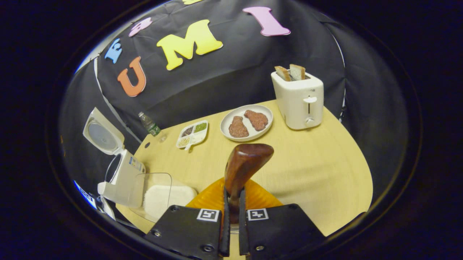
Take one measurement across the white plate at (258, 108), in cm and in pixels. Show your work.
Actual size ≈ 19.9 cm
Edge pixels: (221, 130), (272, 115)
Apparent size = √((272 - 221)² + (130 - 115)²) = 53 px
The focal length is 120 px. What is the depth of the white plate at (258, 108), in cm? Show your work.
Distance = focal length · actual size / apparent size = 120 · 19.9 / 53 = 45.1 cm
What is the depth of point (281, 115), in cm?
39.9
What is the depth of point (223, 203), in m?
0.085
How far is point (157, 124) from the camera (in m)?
0.752
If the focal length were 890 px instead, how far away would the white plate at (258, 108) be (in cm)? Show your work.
Distance = focal length · actual size / apparent size = 890 · 19.9 / 53 = 334.2 cm
